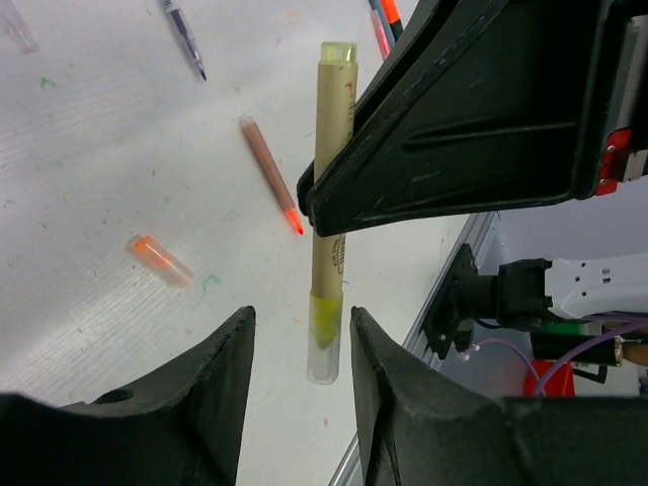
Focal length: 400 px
From the camera, how far is the surface at (518, 213)?
Answer: ~30.6 in
I want to know how far the surface at (490, 20) is from the camera.
Answer: ~4.0 in
What distance separates the surface at (482, 128) from the camera?
Answer: ~4.5 in
What is the depth value of the surface at (301, 450)?
Answer: ~13.2 in
Can you tell how far the surface at (419, 136) is from the camera?
Answer: ~4.5 in
how far apart the surface at (518, 213) and the surface at (274, 335)
Answer: ~24.9 in
